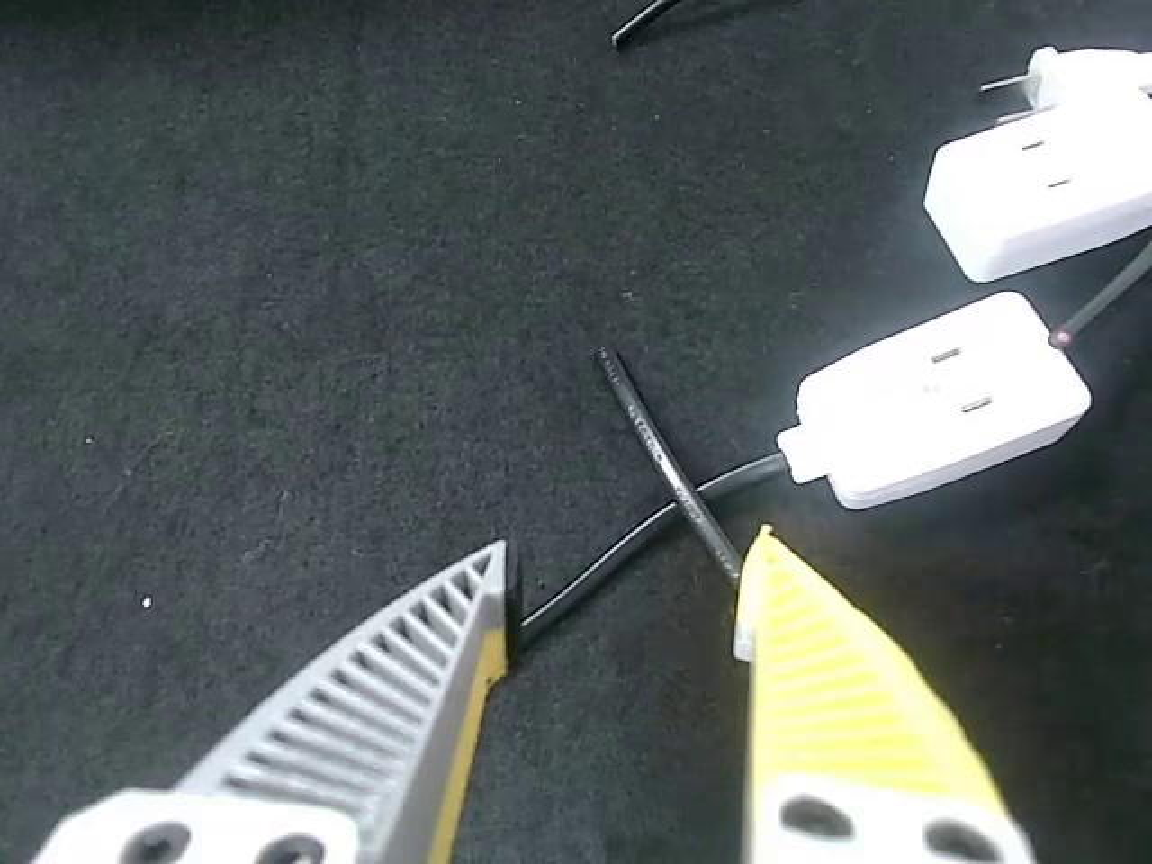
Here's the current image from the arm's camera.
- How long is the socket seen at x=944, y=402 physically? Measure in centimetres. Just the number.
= 5.7
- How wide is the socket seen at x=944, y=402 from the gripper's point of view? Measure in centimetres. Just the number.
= 3.1
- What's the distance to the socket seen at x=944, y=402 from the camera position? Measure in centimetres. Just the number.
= 16.2
